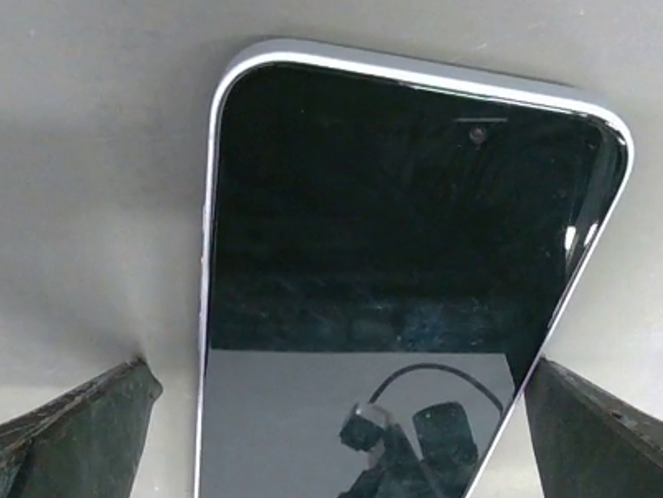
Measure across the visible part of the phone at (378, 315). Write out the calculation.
Physical span ≈ 7.3 cm
Edge pixels: (201, 287), (543, 341)
Span in the image = √((543 - 201)² + (341 - 287)²) = 346 px
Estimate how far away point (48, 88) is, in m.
0.109
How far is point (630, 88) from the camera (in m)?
0.113
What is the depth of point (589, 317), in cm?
14.5
